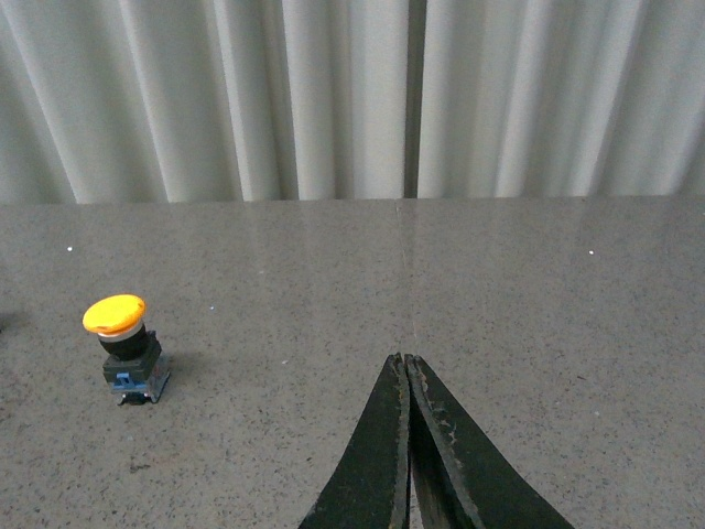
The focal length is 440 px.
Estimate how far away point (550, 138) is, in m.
0.630
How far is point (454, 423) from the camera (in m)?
0.074
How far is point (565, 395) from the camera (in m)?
0.322
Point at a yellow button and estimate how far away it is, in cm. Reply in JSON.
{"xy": [114, 314], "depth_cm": 28.7}
